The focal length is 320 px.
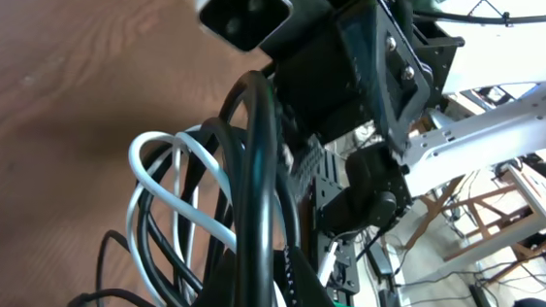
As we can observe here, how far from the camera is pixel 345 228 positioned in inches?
17.18

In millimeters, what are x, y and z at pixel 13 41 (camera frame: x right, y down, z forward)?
(-370, -159, 435)

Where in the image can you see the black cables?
[264, 162]

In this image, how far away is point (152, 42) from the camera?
627 millimetres

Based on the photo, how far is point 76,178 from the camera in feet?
1.138

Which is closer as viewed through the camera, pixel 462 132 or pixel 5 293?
pixel 5 293

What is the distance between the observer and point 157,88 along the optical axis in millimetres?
532

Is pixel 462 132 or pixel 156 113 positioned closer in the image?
pixel 462 132

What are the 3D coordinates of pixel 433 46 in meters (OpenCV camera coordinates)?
(0.131, -0.088, 0.258)

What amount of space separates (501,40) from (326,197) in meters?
0.310

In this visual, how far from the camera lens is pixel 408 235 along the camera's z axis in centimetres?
195.0

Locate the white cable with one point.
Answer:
[136, 160]

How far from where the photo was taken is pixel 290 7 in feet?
0.573

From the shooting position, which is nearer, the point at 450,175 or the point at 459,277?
the point at 450,175

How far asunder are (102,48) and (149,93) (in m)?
0.123

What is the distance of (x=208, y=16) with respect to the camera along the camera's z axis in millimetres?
169

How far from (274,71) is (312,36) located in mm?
33

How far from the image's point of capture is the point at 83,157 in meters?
0.369

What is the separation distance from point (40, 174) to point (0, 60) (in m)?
0.194
